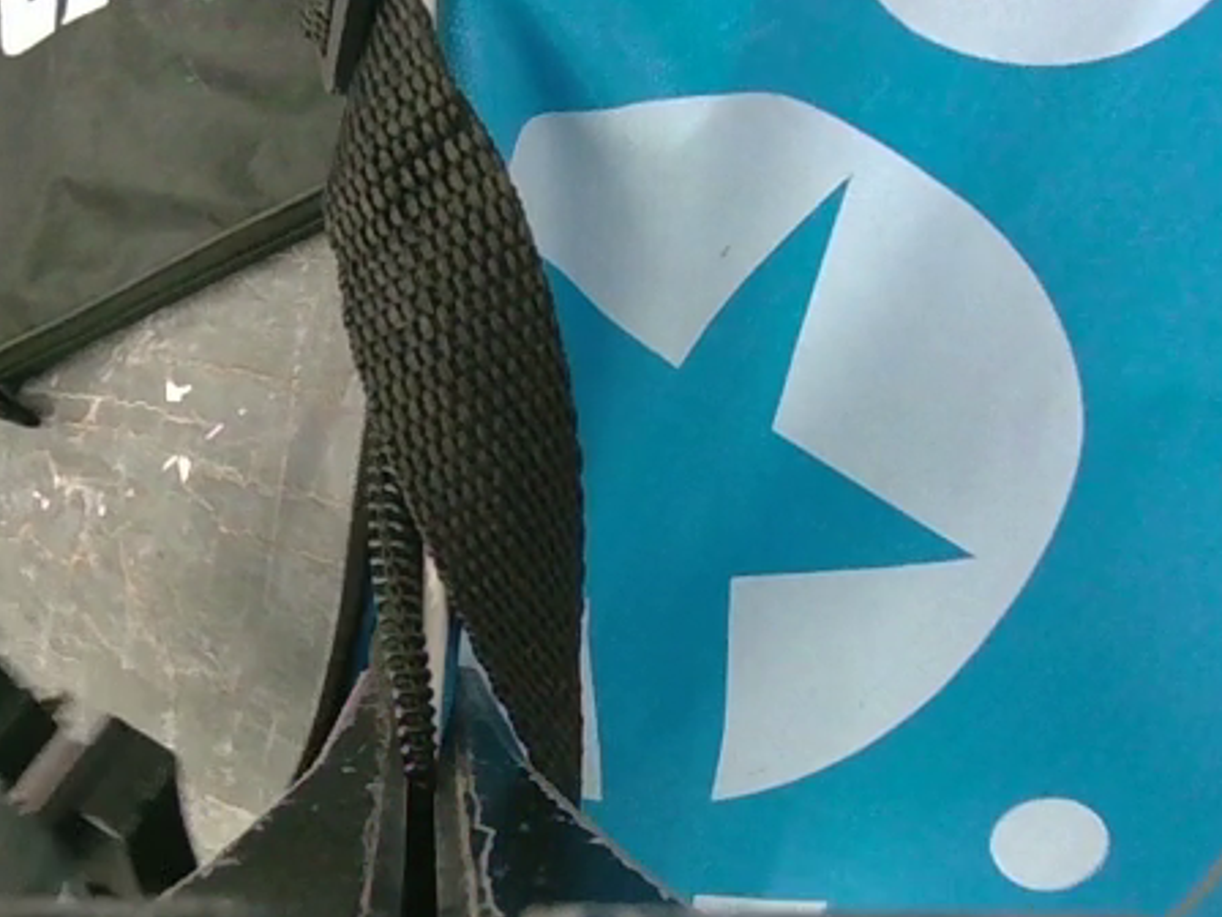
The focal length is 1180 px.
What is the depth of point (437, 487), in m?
0.114
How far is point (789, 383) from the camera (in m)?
0.244
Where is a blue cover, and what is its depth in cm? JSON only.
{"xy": [1067, 206], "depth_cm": 21.9}
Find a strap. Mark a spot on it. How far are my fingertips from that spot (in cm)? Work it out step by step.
Where the fingertips would meet: pixel (426, 691), depth ≈ 15.0 cm
Strap: pixel (448, 309), depth ≈ 11.3 cm
Ahead = object depth − fingertip depth = 11.3 − 15.0 = -3.7 cm
Right of the fingertips ≈ 0.2 cm
Down from the fingertips ≈ -4.1 cm
Distance = √(ahead² + right² + down²) = √((-3.7)² + 0.2² + (-4.1)²) = 5.5 cm
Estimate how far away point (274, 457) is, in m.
0.353
